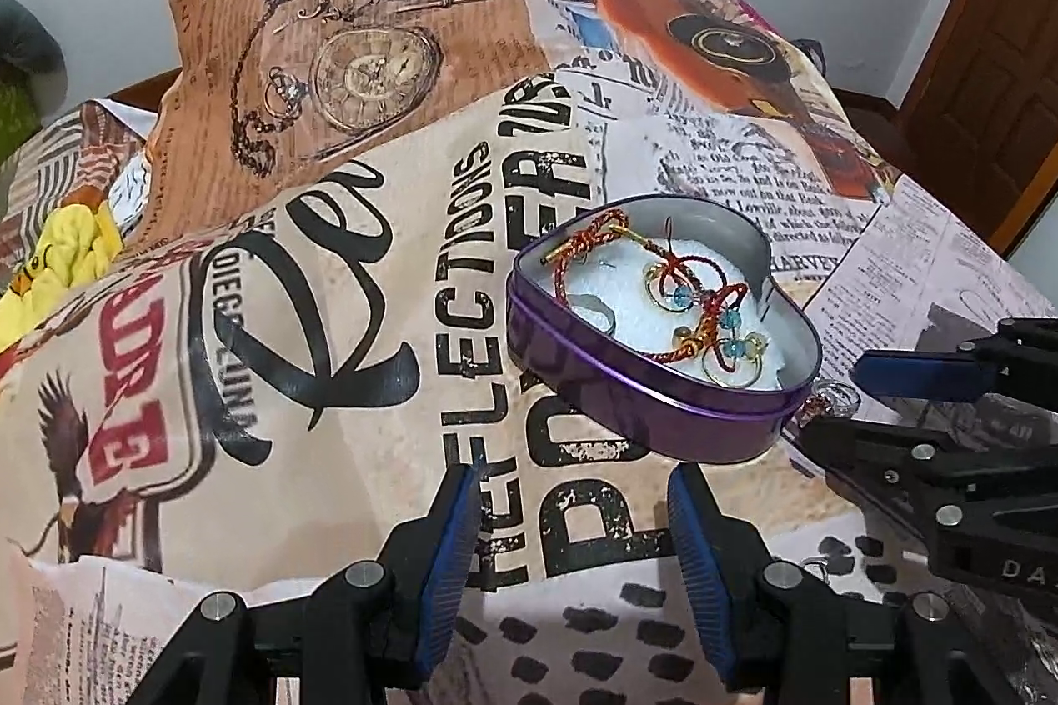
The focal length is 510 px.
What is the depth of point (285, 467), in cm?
15.5
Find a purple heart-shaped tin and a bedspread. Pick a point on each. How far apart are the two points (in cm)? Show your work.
Purple heart-shaped tin: pixel (642, 412), depth ≈ 14.9 cm
Bedspread: pixel (325, 354), depth ≈ 18.6 cm
Offset across the image ≈ 12.0 cm
Depth offset = 18.6 − 14.9 = 3.7 cm
Straight-line distance = √(offset across the image² + depth offset²) = √(12.0² + 3.7²) = 12.6 cm
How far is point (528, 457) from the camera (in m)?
0.16
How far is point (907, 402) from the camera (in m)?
0.18
